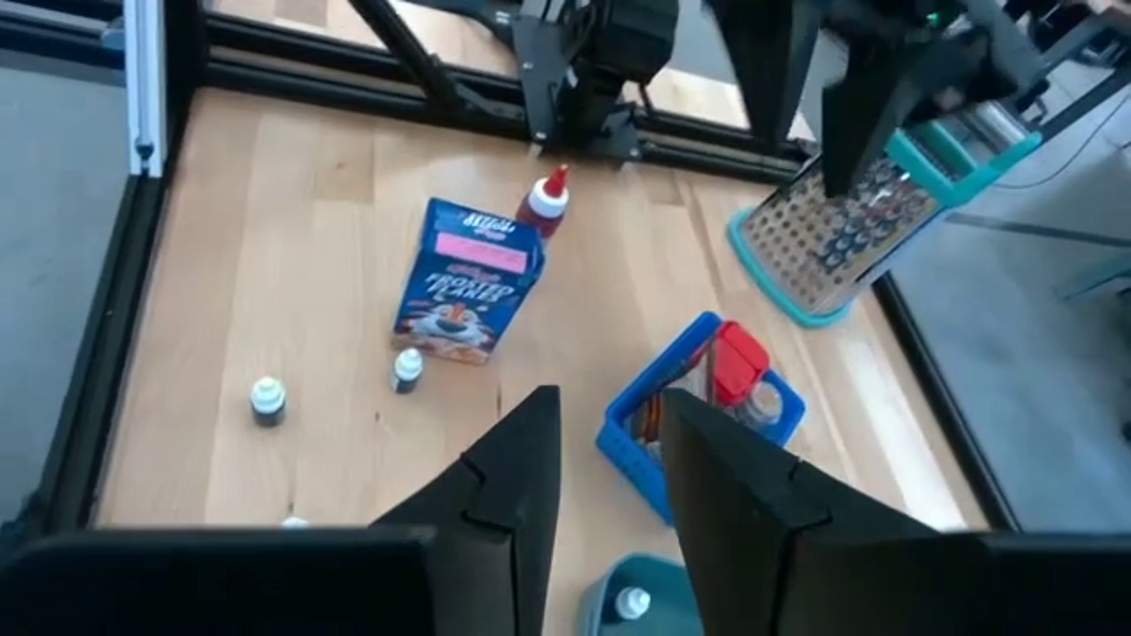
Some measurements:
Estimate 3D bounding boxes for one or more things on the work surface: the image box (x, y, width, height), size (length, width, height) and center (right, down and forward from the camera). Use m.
blue cereal box: [392, 198, 152, 166]; [0.073, 0.040, 0.126]; [-0.071, -0.013, 0.392] m

